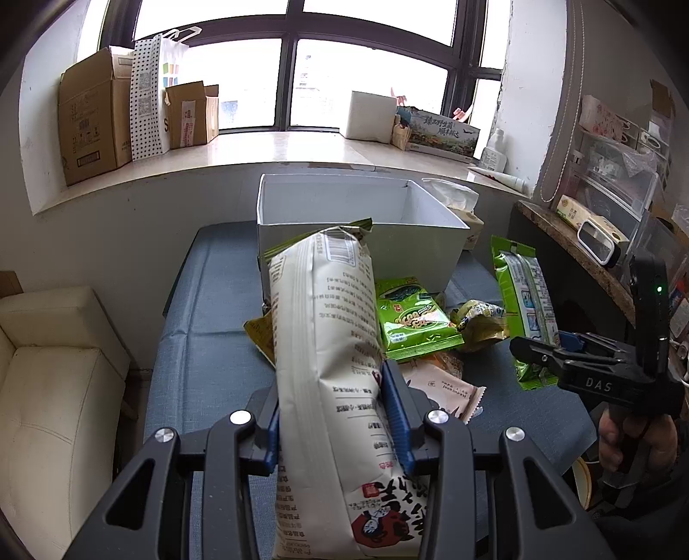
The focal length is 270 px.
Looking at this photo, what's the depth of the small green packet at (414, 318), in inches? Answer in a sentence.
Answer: It's about 10.6 inches away.
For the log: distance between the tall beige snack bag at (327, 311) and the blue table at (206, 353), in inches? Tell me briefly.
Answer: Estimated: 9.4 inches.
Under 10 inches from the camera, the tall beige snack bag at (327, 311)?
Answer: yes
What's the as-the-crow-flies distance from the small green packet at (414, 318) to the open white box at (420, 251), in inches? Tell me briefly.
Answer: Around 4.6 inches, point to point.
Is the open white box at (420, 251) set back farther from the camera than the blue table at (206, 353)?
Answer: yes
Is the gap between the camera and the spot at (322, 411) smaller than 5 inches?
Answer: yes
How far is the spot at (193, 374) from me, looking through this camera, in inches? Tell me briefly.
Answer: Somewhere near 10.0 inches.
